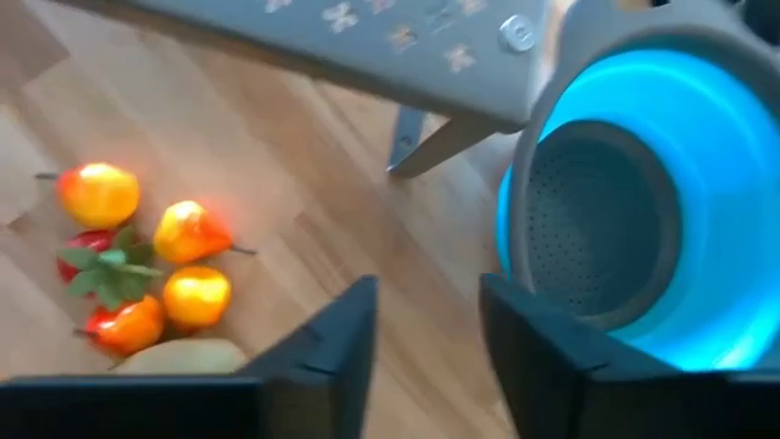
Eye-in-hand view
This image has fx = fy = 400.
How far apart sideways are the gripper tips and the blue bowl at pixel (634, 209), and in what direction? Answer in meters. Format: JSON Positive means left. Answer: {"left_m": -0.151}
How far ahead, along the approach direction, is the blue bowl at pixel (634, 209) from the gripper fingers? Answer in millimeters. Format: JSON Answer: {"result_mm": 161}
